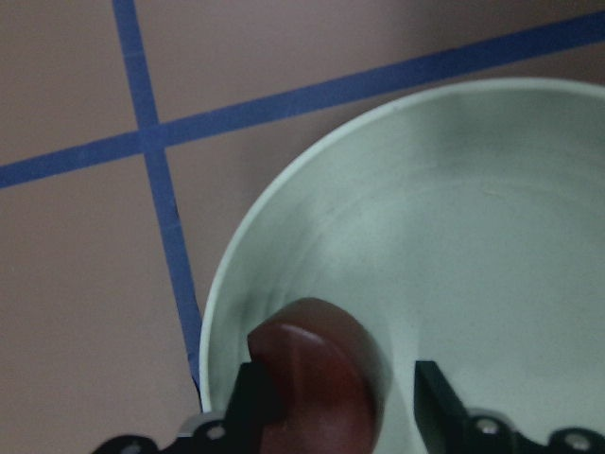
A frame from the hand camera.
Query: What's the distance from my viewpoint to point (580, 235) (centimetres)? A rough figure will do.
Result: 15 cm
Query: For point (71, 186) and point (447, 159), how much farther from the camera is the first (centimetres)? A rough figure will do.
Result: 4 cm
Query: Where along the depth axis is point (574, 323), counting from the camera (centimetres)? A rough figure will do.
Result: 15 cm
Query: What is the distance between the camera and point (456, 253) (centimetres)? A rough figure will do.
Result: 16 cm
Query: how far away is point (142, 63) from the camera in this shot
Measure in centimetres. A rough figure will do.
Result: 18 cm
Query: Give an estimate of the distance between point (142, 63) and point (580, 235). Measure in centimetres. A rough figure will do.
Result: 18 cm
